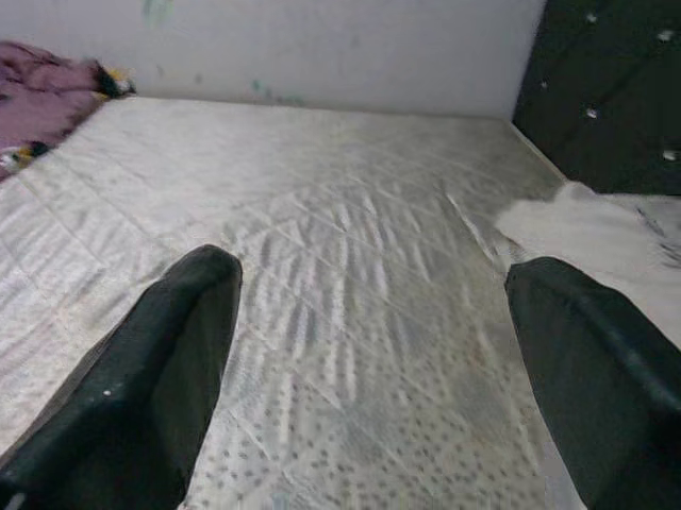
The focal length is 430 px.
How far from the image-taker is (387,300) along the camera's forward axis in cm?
65.9

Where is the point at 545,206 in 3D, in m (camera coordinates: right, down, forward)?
(0.318, -0.071, 0.680)

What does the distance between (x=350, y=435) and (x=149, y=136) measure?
92.1 centimetres

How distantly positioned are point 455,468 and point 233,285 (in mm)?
445

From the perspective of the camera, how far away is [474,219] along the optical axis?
0.870 meters

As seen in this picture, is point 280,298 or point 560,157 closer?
point 280,298

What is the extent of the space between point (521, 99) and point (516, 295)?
1348 millimetres

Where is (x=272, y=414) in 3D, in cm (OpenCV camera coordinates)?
(-7.8, 18.4, 48.8)

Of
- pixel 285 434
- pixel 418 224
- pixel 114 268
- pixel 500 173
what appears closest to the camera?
pixel 285 434

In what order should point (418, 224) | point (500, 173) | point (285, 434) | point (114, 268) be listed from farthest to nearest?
point (500, 173)
point (418, 224)
point (114, 268)
point (285, 434)

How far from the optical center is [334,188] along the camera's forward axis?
929 millimetres

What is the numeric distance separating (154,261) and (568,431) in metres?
0.701

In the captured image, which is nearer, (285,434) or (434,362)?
(285,434)

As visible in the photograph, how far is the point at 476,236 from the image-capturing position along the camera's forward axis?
32.34 inches

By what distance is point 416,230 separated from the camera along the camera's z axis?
82.3cm

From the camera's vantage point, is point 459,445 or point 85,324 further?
point 85,324

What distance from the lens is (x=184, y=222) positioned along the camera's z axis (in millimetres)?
786

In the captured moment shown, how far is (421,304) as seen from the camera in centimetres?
65.7

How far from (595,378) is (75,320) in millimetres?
653

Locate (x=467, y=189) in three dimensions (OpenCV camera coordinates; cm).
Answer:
(28.0, -13.9, 96.8)

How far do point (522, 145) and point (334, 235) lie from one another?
2.312 ft

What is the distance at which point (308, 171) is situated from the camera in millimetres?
984

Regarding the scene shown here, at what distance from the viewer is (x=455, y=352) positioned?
1.920ft
